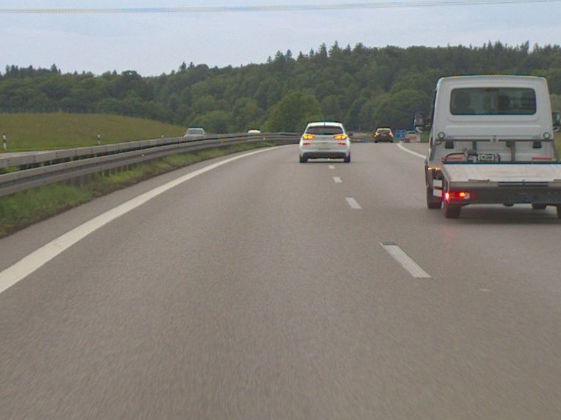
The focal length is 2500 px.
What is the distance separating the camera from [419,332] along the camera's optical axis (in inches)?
700

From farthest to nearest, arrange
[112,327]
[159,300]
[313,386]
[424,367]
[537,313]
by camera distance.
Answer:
[159,300] → [537,313] → [112,327] → [424,367] → [313,386]

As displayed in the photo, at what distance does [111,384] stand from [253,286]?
26.6ft

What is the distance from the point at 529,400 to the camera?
44.7 ft

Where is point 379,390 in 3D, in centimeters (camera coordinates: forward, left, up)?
(1405, -55, -100)

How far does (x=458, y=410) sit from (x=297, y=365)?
8.09 feet

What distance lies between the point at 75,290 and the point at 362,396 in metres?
8.41

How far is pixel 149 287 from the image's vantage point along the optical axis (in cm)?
2224

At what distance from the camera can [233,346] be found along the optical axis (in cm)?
1671

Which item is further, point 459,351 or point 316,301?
point 316,301

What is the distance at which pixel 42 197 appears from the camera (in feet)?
125

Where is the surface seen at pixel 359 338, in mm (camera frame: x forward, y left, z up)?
(17395, -548, -886)

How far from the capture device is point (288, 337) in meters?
17.4

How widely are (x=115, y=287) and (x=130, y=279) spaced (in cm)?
123

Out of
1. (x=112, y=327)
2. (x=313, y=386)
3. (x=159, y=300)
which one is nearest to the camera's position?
(x=313, y=386)

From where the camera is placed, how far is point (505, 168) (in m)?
35.9

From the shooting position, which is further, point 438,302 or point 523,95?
point 523,95

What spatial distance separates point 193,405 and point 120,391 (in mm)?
658

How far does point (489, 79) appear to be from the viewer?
39.1 meters

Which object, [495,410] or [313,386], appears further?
[313,386]

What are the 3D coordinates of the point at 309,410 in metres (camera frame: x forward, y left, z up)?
(13.09, -0.15, -1.04)

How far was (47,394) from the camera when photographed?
1388 cm

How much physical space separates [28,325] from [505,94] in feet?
71.2
